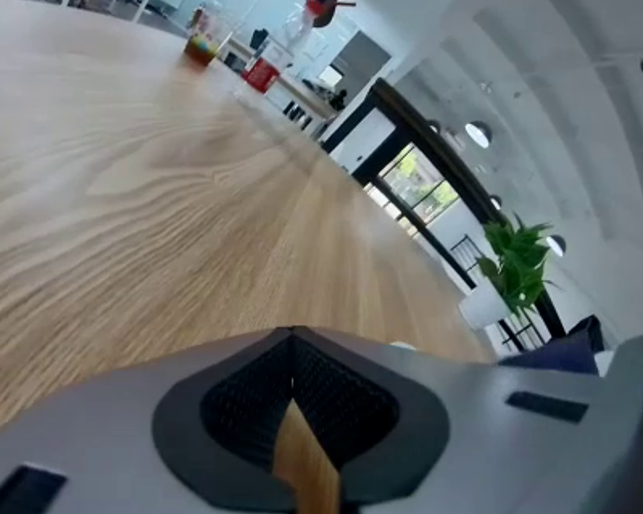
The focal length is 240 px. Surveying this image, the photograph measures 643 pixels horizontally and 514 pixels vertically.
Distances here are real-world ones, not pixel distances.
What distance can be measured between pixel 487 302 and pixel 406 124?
51.7 cm

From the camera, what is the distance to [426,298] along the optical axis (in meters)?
0.411

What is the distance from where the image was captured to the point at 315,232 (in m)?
0.256

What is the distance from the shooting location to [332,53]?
12.530ft

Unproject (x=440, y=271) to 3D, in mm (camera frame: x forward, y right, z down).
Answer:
(674, 337, 47)

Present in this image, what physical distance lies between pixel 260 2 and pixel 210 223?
595.3cm

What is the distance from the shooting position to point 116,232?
9.4cm

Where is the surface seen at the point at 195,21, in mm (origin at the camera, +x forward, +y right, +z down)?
(293, -232, -444)

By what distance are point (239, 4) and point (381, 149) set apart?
549.4 cm

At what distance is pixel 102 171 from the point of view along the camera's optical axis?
0.100m

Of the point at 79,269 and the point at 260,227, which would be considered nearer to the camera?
the point at 79,269

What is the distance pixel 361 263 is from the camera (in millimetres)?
298

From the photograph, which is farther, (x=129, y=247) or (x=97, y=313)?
(x=129, y=247)

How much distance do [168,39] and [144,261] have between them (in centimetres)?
51.4

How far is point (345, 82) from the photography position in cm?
424.9

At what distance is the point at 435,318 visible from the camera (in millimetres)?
388

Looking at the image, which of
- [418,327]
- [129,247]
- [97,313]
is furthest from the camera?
[418,327]
